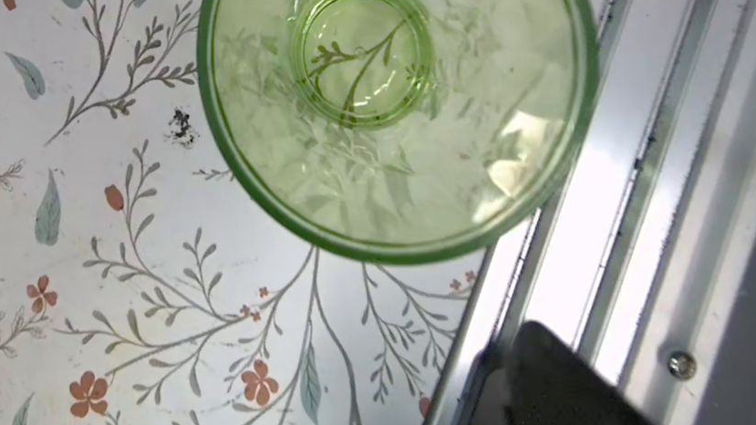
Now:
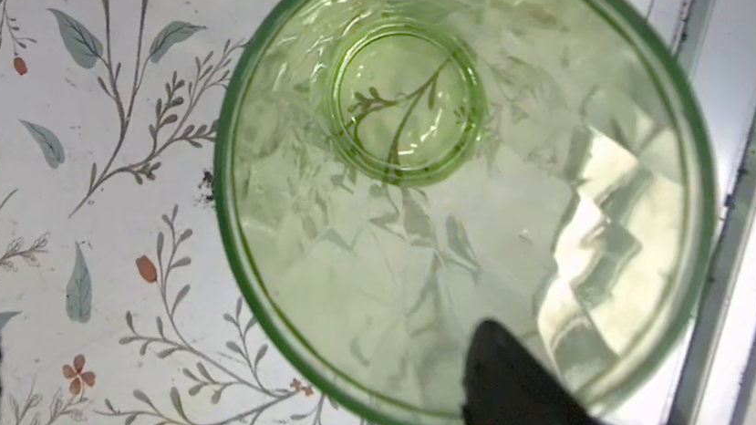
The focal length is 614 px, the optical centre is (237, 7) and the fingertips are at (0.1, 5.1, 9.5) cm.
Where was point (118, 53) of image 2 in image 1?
out of view
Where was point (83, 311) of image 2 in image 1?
[51, 234]
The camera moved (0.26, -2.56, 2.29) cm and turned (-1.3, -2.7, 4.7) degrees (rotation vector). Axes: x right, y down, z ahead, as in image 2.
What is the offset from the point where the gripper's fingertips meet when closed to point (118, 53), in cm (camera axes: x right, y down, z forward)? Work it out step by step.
Match in image 1: out of view, so can't triangulate
Estimated depth ≈ 26.9 cm
Right of the camera = (x - centre x) × depth / focal length = (118 - 237) × 26.9 / 614 = -5.2 cm
Down from the camera = (y - centre y) × depth / focal length = (53 - 7) × 26.9 / 614 = 2.0 cm
From the fingertips = (right, down, depth) - fingertips = (-5.2, 2.0, 26.9) - (0.1, 5.1, 9.5) = (-5.3, -3.1, 17.4) cm
Would closing now pinch that exact spot? no
